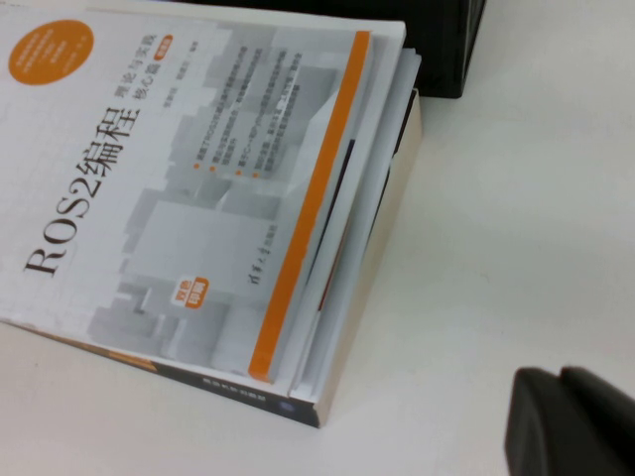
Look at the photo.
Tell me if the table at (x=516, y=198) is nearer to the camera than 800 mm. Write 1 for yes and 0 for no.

1

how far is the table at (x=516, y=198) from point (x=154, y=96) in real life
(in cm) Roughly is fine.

~21 cm

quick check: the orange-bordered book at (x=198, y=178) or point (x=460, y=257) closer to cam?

Should be the orange-bordered book at (x=198, y=178).

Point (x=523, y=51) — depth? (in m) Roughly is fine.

Approximately 0.40 m.

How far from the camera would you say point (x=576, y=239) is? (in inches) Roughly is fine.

I'd estimate 13 in.

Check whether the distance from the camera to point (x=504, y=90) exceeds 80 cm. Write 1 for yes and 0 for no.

0

